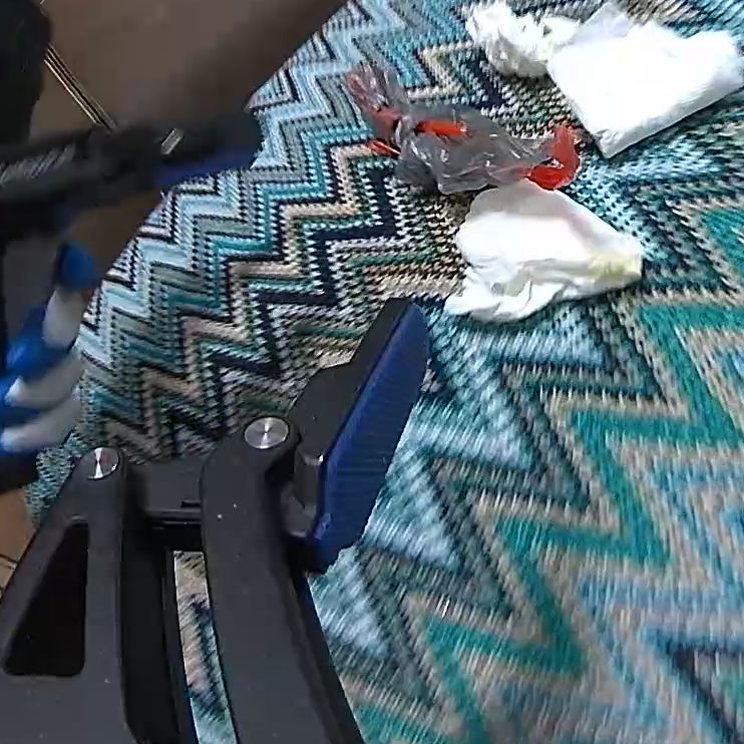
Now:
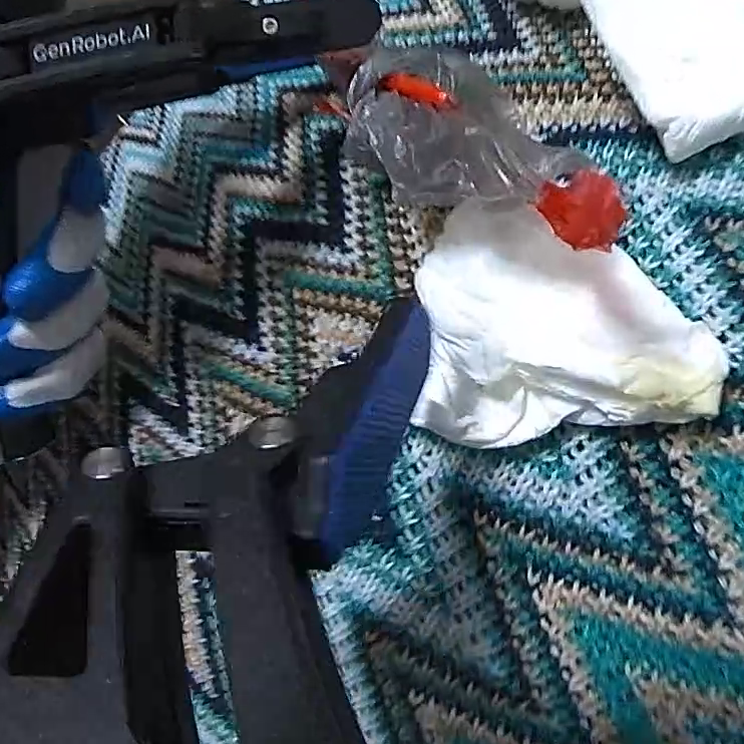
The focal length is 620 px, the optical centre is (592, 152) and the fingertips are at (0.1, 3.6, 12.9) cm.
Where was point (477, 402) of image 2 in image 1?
[500, 300]
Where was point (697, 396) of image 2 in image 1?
[628, 264]
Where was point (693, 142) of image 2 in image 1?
[617, 144]
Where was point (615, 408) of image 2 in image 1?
[583, 281]
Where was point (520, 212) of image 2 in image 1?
[520, 187]
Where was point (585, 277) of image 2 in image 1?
[560, 216]
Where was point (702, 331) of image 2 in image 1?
[629, 238]
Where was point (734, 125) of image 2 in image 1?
[641, 132]
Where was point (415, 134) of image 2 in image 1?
[451, 149]
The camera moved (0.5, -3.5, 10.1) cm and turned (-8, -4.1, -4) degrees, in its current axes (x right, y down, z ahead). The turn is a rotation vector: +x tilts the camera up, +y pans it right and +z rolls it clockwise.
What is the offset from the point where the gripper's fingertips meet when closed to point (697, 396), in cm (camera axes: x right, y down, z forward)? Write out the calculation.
Same point in image 1: (628, 264)
Lens distortion: large, but it mostly cancels out here
Without the rotation = (628, 264) rotated by (8, 4.1, 4) degrees = (667, 180)
Disparity in y = 180 - 396 = -216 px
Pixels from centre = 180 - 152 = 28 px
Depth = (focal length * move down - pixels from centre * move ahead) / disparity = (620 * (-3.5) - 28 * 10.1) / (-216) = (-2170 - 282.8) / (-216) = -2452.8 / (-216) = 11.4 cm
Right of the camera ~ 2.0 cm
Down from the camera ~ 4.8 cm
From the fingertips = (right, down, depth) - fingertips = (2.0, 4.8, 11.4) - (0.1, 3.6, 12.9) = (1.9, 1.2, -1.5) cm
If I closed now, would that point be between the fingertips? yes
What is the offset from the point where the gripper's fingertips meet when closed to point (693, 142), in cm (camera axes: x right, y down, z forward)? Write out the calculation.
Same point in image 1: (617, 144)
Lens distortion: small
Without the rotation = (617, 144) rotated by (8, 4.1, 4) degrees = (666, 60)
Disparity in y = 60 - 142 = -82 px
Pixels from centre = 60 - 152 = -92 px
Depth = (focal length * move down - pixels from centre * move ahead) / disparity = (620 * (-3.5) - (-92) * 10.1) / (-82) = (-2170 - (-929.2)) / (-82) = -1240.8 / (-82) = 15.1 cm
Right of the camera = (x - centre x) * depth / focal length = (693 - 592) * 15.1 / 620 = 2.5 cm
Down from the camera = (y - centre y) * depth / focal length = (142 - 152) * 15.1 / 620 = -0.2 cm
From the fingertips = (right, down, depth) - fingertips = (2.5, -0.2, 15.1) - (0.1, 3.6, 12.9) = (2.4, -3.8, 2.2) cm
If I closed now, would that point be between the fingertips? no
